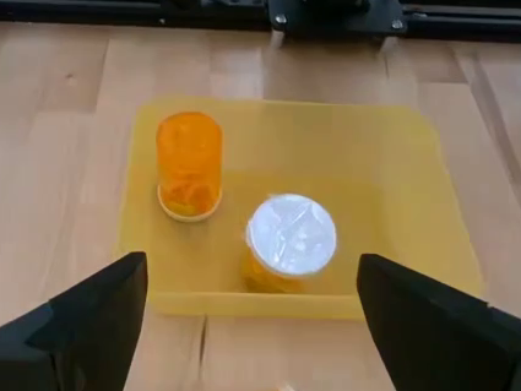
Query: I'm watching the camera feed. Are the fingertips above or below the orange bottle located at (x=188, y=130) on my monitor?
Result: Below
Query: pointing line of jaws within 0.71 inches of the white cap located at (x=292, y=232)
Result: No
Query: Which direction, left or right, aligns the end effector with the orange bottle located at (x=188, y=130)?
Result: left
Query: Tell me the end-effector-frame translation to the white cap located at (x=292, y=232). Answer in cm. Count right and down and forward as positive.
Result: 3.0, 2.9, 9.5
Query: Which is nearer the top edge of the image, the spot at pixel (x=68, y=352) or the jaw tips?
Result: The jaw tips
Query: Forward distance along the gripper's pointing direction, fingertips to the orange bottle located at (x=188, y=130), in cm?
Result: 14.1
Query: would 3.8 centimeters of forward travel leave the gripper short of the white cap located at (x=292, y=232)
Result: Yes
